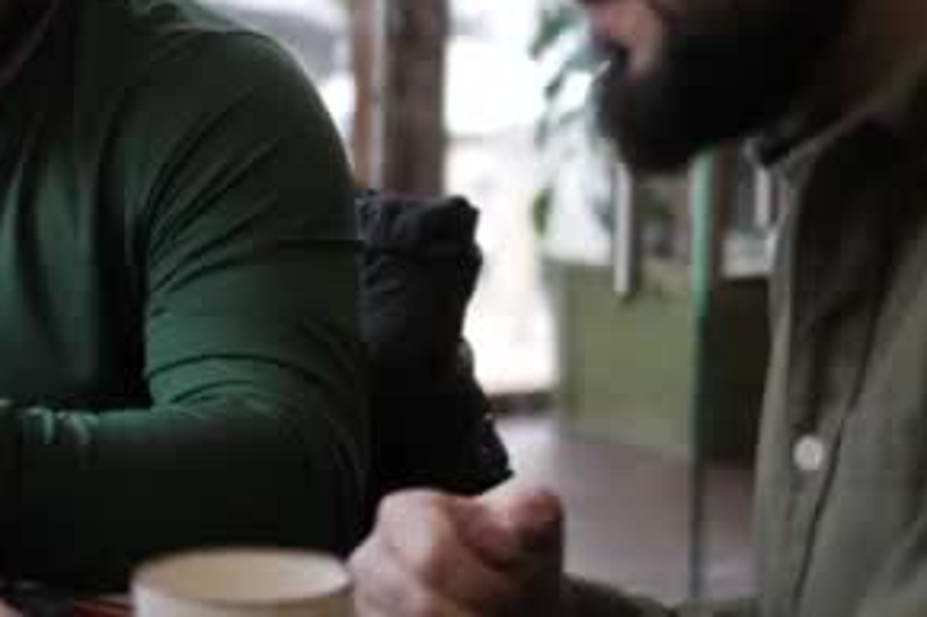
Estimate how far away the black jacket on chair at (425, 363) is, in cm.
216.2
